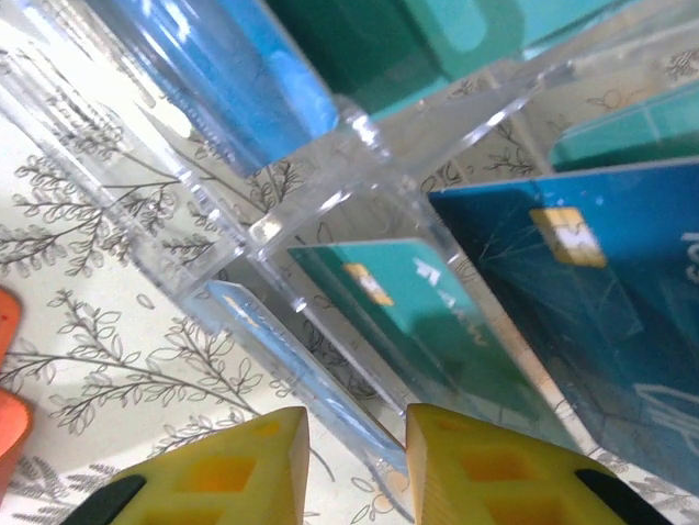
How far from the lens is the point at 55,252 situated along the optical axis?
0.117m

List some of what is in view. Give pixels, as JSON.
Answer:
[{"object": "dark blue card", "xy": [590, 317]}, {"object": "teal card", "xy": [437, 317]}]

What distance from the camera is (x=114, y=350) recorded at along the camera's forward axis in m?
0.128

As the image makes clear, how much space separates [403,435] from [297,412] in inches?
3.30

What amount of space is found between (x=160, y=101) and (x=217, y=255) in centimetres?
4.4

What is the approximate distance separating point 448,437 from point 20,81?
0.127 meters

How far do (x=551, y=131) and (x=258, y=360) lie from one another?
117mm

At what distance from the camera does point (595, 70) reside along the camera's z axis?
128mm

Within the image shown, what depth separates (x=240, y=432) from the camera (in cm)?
7.7

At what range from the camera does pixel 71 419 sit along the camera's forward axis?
13.2 cm

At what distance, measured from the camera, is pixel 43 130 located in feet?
0.355

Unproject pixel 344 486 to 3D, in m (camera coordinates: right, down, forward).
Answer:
(-0.002, 0.083, 0.159)

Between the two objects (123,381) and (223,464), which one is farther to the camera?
(123,381)

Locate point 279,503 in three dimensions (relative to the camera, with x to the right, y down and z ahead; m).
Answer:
(-0.010, 0.036, 0.063)

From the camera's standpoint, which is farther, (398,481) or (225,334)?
(398,481)

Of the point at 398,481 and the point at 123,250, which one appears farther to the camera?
the point at 398,481

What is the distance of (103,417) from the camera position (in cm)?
13.4

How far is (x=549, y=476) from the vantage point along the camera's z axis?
0.203ft
